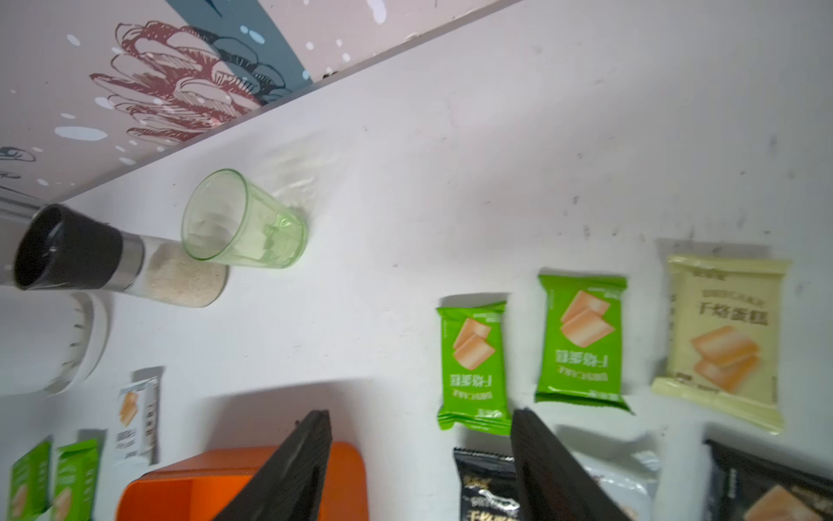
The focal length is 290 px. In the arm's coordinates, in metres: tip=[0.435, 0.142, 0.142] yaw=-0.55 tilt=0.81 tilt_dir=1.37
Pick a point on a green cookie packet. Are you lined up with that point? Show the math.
Green cookie packet: pixel (473, 339)
Spot straight below the gripper: (474, 387)
Error right in the picture ≈ 0.001 m
Error up in the picture ≈ 0.030 m
Picture right, in the arm's axes = (cos(yaw), sin(yaw)) = (cos(-0.55), sin(-0.55)) = (0.853, -0.523)
Picture up, in the arm's axes = (-sin(yaw), cos(yaw)) = (0.523, 0.853)
Move = error right × picture right + error up × picture up = 0.001 × (0.853, -0.523) + 0.030 × (0.523, 0.853) = (0.017, 0.025) m
Target = tip + move = (0.435, 0.142) + (0.017, 0.025) = (0.452, 0.167) m
Distance to move = √(0.017² + 0.025²) = 0.030 m
Lined up (within 0.02 m)? 0.030 ≥ 0.02, so no
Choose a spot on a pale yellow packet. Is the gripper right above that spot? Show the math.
Pale yellow packet: pixel (724, 291)
Spot straight below the gripper: (474, 387)
Error right in the picture ≈ 0.145 m
Error up in the picture ≈ 0.054 m
Picture right, in the arm's axes = (cos(yaw), sin(yaw)) = (cos(-0.55), sin(-0.55)) = (0.853, -0.523)
Picture up, in the arm's axes = (-sin(yaw), cos(yaw)) = (0.523, 0.853)
Move = error right × picture right + error up × picture up = 0.145 × (0.853, -0.523) + 0.054 × (0.523, 0.853) = (0.152, -0.030) m
Target = tip + move = (0.435, 0.142) + (0.152, -0.030) = (0.587, 0.112) m
Distance to move = √(0.152² + (-0.030)²) = 0.155 m
Lined up (within 0.02 m)? 0.155 ≥ 0.02, so no
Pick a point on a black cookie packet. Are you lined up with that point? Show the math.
Black cookie packet: pixel (756, 489)
Spot straight below the gripper: (474, 387)
Error right in the picture ≈ 0.138 m
Error up in the picture ≈ -0.038 m
Picture right, in the arm's axes = (cos(yaw), sin(yaw)) = (cos(-0.55), sin(-0.55)) = (0.853, -0.523)
Picture up, in the arm's axes = (-sin(yaw), cos(yaw)) = (0.523, 0.853)
Move = error right × picture right + error up × picture up = 0.138 × (0.853, -0.523) + (-0.038) × (0.523, 0.853) = (0.098, -0.105) m
Target = tip + move = (0.435, 0.142) + (0.098, -0.105) = (0.533, 0.037) m
Distance to move = √(0.098² + (-0.105)²) = 0.144 m
Lined up (within 0.02 m)? 0.144 ≥ 0.02, so no
